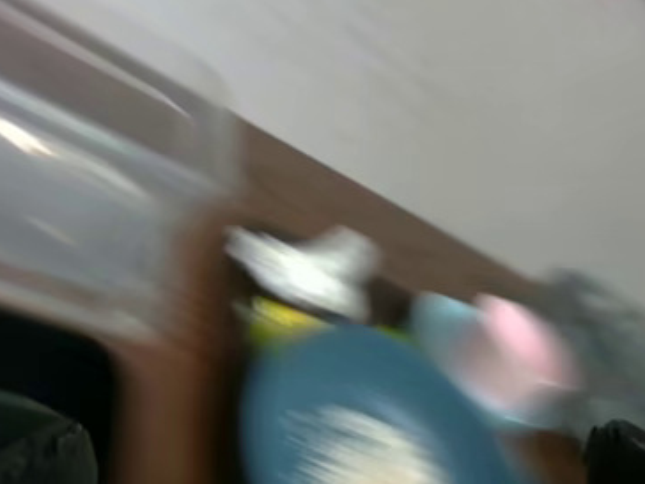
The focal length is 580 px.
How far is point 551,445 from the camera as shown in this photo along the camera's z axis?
513mm

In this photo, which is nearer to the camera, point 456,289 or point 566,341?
point 566,341

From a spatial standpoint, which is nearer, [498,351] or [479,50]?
[498,351]

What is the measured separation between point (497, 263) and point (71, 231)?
0.62m

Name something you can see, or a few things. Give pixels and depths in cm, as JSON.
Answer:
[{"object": "blue brush", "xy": [371, 460], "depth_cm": 35.0}]

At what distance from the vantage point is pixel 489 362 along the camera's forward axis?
1.269 feet

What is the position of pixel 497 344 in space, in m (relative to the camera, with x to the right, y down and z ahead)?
(0.118, 0.069, 0.383)

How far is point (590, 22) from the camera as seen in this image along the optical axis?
0.62 metres

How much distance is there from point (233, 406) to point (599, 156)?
622 mm

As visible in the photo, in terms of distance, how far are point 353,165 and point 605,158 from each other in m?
0.34

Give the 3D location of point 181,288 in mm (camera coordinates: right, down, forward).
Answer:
(-89, 29, 368)

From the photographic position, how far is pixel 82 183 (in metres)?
0.38

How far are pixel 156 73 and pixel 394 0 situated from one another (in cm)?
24.7

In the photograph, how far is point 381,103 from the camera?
25.37 inches

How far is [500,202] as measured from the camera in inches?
29.99

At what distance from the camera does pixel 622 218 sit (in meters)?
0.82

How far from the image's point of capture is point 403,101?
647 mm

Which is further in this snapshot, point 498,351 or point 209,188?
point 209,188
